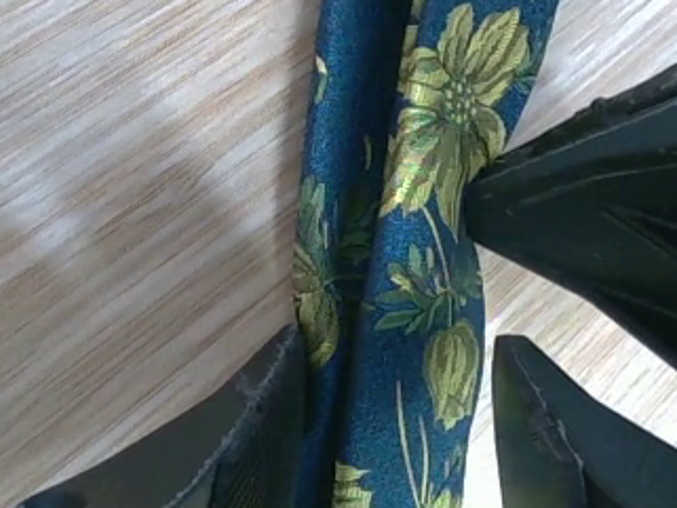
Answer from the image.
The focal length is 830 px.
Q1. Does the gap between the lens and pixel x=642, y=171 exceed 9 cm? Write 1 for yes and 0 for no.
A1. 1

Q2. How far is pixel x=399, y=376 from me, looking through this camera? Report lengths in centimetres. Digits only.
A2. 14.4

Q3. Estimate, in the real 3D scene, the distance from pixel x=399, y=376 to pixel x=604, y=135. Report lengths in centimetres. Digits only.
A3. 5.3

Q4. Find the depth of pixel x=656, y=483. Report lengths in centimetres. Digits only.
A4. 7.6

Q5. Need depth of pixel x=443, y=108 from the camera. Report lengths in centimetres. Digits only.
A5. 14.3

